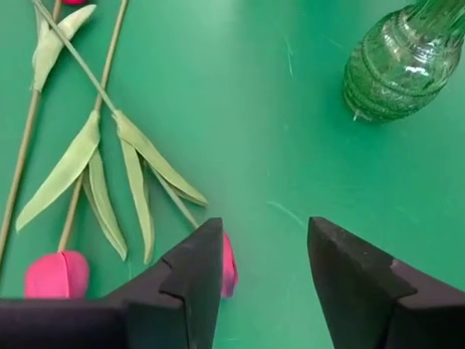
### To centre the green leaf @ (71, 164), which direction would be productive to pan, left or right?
left

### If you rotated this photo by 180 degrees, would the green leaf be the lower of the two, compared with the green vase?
no

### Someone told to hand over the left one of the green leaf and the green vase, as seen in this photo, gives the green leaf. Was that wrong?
no

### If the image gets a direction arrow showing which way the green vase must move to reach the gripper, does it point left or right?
left

